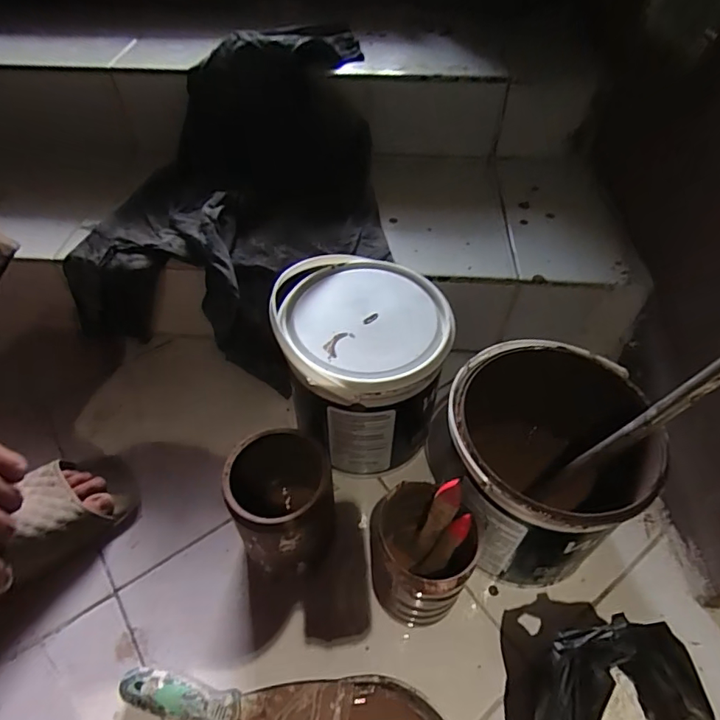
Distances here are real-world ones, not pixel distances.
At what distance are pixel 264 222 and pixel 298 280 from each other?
0.193m

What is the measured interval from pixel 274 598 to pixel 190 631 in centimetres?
8.9

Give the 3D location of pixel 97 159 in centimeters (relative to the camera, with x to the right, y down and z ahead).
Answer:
(-50.1, -38.4, 95.3)

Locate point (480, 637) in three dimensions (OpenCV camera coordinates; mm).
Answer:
(121, 280, 506)

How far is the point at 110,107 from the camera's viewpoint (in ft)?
2.954

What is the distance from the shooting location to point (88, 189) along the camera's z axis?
97.9 cm

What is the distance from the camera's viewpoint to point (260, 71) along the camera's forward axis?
2.741 ft

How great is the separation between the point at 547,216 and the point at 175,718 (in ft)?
2.492

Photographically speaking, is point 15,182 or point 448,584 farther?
point 15,182

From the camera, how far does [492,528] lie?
0.467 meters

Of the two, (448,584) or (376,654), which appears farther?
(376,654)

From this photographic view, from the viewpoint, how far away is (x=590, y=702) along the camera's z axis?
34.2 centimetres

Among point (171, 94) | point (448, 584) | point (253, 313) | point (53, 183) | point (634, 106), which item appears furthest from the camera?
point (53, 183)

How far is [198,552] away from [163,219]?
0.470m

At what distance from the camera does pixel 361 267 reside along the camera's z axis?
1.910 feet

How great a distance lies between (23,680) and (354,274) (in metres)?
0.527

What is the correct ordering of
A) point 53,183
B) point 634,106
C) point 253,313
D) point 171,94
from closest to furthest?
point 253,313 < point 634,106 < point 171,94 < point 53,183

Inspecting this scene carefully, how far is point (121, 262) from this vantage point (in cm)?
67.9

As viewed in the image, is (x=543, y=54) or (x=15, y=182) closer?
(x=543, y=54)

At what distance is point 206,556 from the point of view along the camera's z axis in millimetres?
556

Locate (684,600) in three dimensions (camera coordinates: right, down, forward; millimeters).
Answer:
(341, 252, 525)

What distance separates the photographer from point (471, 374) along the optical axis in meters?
0.500

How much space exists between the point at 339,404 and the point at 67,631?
1.200 ft
